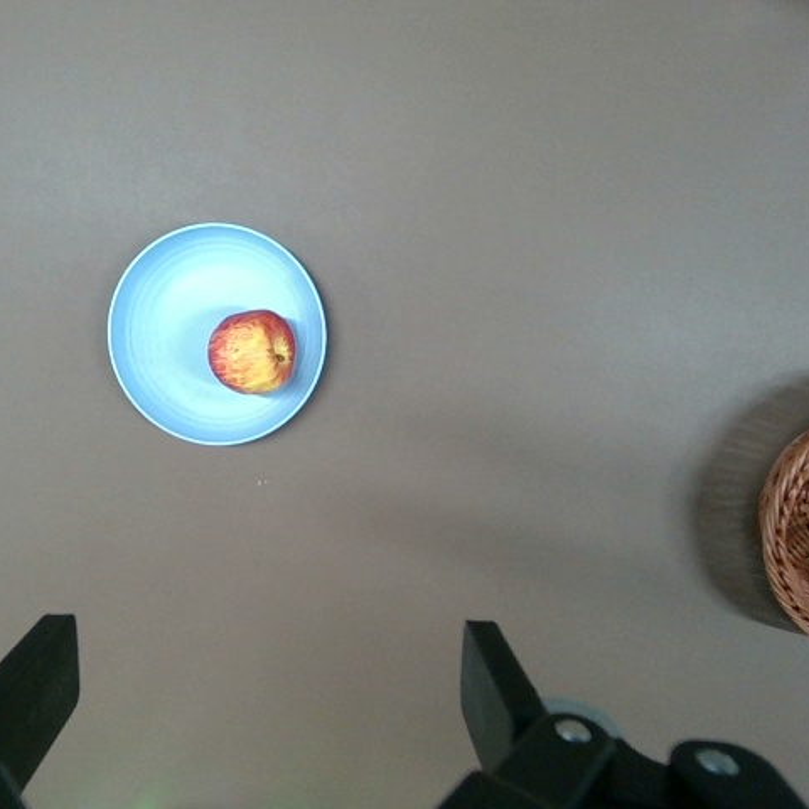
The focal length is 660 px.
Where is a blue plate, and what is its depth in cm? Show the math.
Pixel: (164, 322)
Opposite edges: (218, 223), (218, 445)
Apparent span = 445 − 223 = 222 px
Real span ≈ 20.1 cm
Depth = focal length × real span / apparent span = 660 × 20.1 / 222 = 59.8 cm
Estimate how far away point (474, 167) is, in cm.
57.8
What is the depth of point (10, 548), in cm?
65.9
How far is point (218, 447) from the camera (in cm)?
63.0
